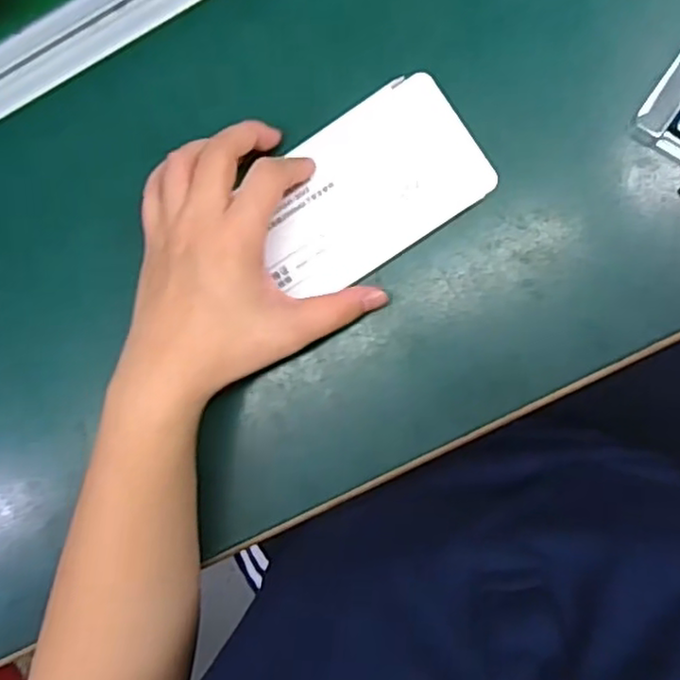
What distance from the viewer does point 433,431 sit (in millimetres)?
387

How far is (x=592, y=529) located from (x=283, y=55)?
298mm

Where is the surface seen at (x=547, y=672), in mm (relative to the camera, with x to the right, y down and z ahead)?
(69, 111, 225)

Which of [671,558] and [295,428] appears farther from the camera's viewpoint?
[295,428]

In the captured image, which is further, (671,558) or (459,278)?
(459,278)

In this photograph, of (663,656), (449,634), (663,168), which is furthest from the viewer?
(663,168)

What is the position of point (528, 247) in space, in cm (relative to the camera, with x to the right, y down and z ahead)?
(10.6, -5.2, 38.1)

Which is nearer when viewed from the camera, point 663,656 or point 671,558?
point 663,656

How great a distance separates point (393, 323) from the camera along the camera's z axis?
0.390 metres

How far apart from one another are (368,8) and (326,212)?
4.67 inches

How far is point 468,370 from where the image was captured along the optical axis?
383 millimetres

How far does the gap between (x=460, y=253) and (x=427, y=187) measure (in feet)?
0.136

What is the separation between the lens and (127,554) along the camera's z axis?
349mm

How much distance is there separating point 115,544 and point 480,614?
193 mm

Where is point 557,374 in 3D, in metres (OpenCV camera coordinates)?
(0.122, 0.019, 0.378)

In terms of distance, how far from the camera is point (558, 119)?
0.376 metres

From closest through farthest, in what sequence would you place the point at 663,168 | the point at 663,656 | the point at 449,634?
the point at 663,656 → the point at 449,634 → the point at 663,168

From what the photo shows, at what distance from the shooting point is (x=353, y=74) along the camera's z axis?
38.4cm

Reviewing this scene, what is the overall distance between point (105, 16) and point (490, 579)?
0.376 m

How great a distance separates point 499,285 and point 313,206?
11.4 cm

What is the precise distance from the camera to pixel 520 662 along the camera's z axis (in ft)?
0.757

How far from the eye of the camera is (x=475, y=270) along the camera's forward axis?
1.257 feet

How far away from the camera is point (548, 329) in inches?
14.93
